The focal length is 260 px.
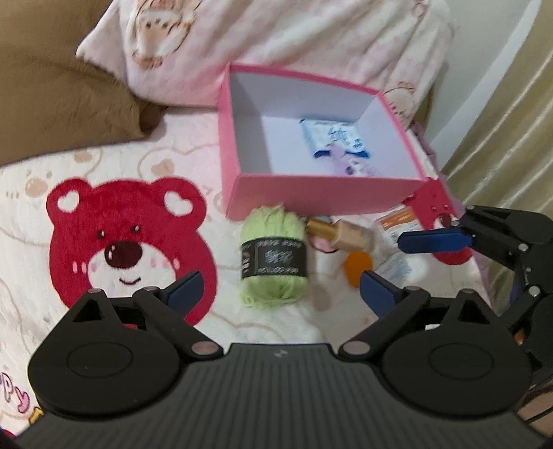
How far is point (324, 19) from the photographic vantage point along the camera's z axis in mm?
317

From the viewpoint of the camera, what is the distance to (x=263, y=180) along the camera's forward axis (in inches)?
10.11

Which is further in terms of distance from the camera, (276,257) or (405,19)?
(405,19)

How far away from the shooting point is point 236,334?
0.270 metres

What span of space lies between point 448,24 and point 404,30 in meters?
0.149

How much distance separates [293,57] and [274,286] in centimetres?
34.1

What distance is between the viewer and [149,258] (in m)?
0.278

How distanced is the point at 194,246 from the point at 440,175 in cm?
56.0

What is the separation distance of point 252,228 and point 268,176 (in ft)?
0.221

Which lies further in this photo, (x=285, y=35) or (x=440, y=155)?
(x=440, y=155)

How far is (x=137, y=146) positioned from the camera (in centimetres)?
33.4

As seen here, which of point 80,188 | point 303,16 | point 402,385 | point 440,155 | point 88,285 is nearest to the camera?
point 402,385

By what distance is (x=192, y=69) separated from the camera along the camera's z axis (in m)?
0.308

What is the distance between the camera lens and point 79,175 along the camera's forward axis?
0.932 ft

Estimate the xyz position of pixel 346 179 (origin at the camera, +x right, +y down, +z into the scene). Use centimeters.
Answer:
(7.7, -4.1, 28.7)

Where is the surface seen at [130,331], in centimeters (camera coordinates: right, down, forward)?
(-4.3, 3.3, 6.0)

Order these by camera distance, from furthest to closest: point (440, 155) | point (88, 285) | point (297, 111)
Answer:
point (440, 155), point (297, 111), point (88, 285)

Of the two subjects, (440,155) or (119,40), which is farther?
(440,155)

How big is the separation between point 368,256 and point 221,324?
0.719 ft

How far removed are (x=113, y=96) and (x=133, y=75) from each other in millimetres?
41

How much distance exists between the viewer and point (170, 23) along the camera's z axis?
0.812 feet

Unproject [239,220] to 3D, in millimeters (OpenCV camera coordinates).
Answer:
(-51, 7, 338)

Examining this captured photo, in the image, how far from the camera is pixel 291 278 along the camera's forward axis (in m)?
0.261
